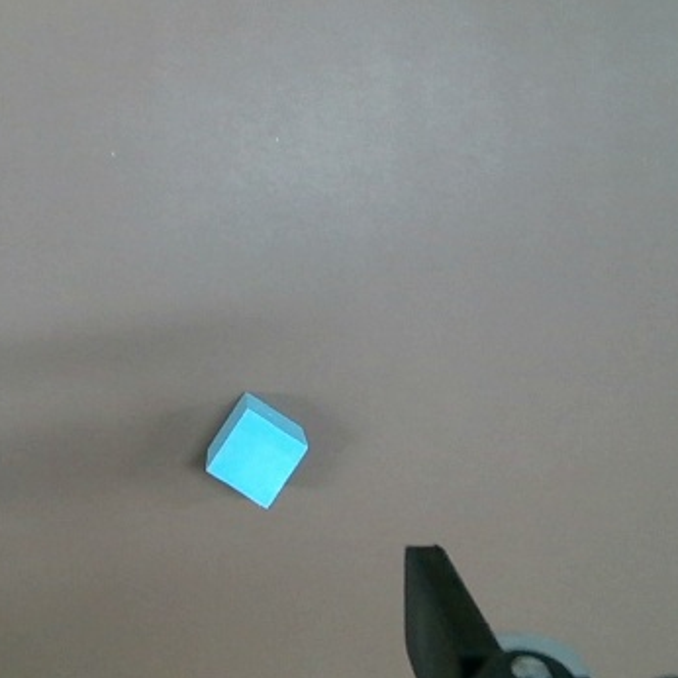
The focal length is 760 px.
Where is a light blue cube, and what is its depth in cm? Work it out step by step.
Pixel: (257, 449)
Edges: (233, 487), (280, 414)
Size in the image = √((280 − 233)² + (487 − 414)²) = 87 px
Real size ≈ 6.9 cm
Depth = focal length × real size / size in the image = 760 × 6.9 / 87 = 60.3 cm
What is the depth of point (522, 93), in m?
0.635
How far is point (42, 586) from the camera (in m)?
0.665
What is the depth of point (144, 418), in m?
0.654
